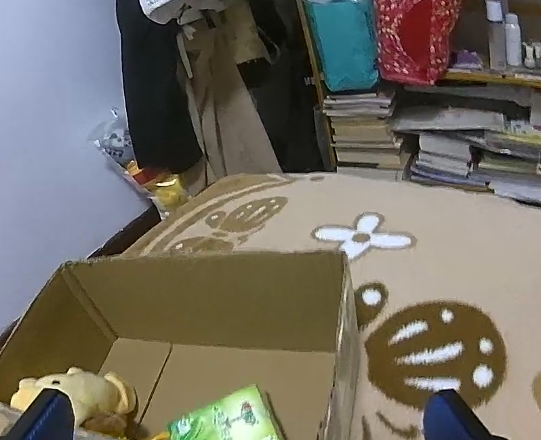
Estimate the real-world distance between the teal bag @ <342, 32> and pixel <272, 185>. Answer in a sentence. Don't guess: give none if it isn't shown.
Between the teal bag @ <342, 32> and pixel <272, 185>, the distance is 54.8 centimetres.
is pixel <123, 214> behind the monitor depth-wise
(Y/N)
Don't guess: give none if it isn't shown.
none
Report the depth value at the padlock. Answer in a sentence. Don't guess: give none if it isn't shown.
none
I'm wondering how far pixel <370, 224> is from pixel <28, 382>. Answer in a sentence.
A straight line from pixel <28, 382> to pixel <370, 224> would be 38.5 centimetres long.
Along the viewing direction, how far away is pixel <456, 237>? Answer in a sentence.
Pixel <456, 237> appears at a camera distance of 42.2 centimetres.
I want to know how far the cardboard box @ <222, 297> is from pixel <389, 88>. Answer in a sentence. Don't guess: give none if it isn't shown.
The straight-line distance between the cardboard box @ <222, 297> and pixel <389, 88> is 94.1 centimetres.
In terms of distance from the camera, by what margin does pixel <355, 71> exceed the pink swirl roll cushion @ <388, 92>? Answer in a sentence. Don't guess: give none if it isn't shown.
none
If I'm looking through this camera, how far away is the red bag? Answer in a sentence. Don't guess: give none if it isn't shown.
The red bag is at a depth of 84.5 centimetres.
